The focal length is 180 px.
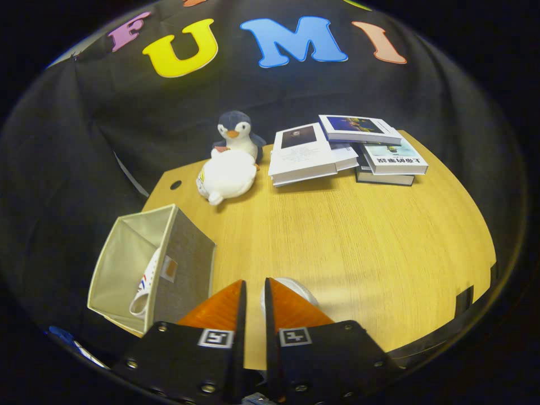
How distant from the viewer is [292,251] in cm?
37.0

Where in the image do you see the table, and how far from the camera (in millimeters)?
(340, 236), 364 millimeters

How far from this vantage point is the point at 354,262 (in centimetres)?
31.6

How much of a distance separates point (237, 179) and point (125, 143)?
2.588 feet

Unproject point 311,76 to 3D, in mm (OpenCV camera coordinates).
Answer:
(169, -544, 522)

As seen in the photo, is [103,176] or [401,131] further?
[103,176]

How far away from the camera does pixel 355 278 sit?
29.4 centimetres

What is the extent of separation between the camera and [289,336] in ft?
0.197

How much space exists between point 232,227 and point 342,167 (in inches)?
13.27

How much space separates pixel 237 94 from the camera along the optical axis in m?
0.599

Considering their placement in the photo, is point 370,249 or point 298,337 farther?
point 370,249

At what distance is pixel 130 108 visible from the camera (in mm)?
574

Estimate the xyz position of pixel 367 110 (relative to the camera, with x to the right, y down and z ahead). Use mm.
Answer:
(417, -445, 607)

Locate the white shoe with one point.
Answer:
(292, 286)

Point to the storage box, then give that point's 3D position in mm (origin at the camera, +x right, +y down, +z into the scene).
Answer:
[154,270], at (-157, 106, 202)

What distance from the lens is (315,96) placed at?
0.594 m

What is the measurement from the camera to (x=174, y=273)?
24.1 centimetres

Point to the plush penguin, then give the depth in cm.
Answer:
(230, 163), 47.8 cm

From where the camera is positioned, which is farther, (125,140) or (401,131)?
(125,140)

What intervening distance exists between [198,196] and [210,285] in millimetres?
346

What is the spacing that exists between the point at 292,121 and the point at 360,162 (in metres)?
0.385
